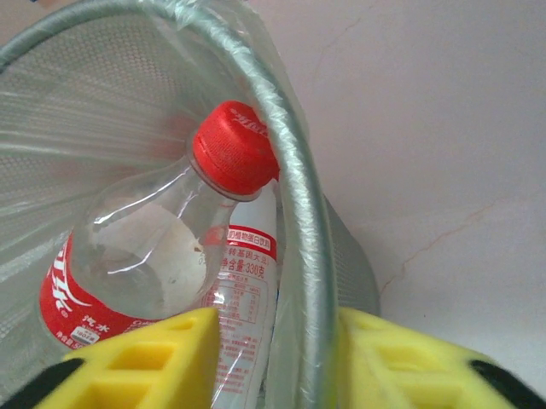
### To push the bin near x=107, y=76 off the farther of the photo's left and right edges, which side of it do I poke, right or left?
left

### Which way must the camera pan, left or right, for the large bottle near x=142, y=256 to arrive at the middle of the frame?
left

